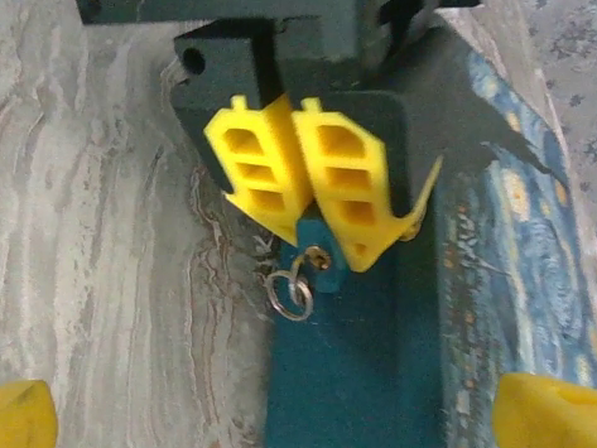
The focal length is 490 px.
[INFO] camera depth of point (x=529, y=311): 18.4 centimetres.
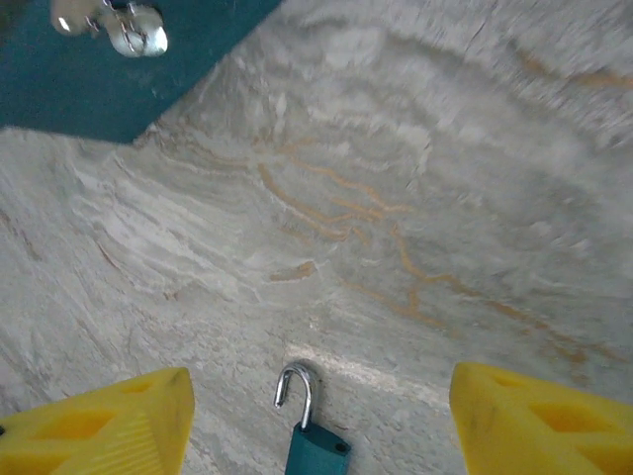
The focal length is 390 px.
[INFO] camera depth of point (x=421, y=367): 13.9 centimetres.
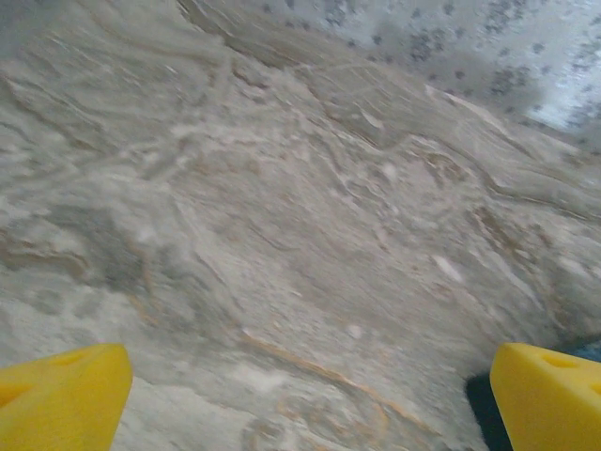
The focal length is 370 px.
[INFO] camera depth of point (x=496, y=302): 33.2 centimetres.
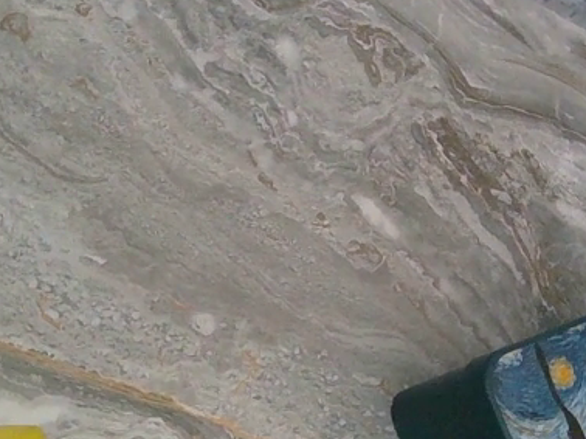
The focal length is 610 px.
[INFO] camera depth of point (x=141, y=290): 26.4 centimetres.
